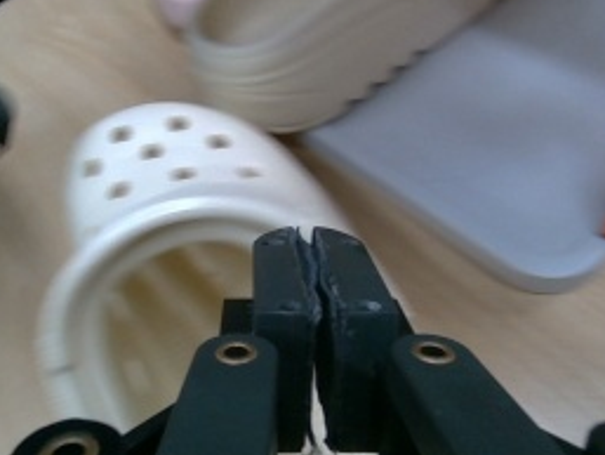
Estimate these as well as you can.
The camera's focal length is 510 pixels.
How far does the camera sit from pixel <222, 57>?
Its depth is about 8.9 in.
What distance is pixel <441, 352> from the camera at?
2.9 in, roughly.
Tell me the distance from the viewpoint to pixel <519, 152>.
8.9 in.
